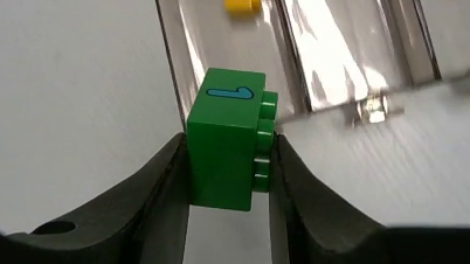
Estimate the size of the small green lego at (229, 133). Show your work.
Physical size: about 4.9 cm
Edges: (222, 207), (236, 70)
Size in the image = sqrt((236 - 222)^2 + (207 - 70)^2) = 138 px
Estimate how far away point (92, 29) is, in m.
0.362
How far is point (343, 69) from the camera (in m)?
0.338
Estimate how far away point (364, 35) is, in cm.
33.8
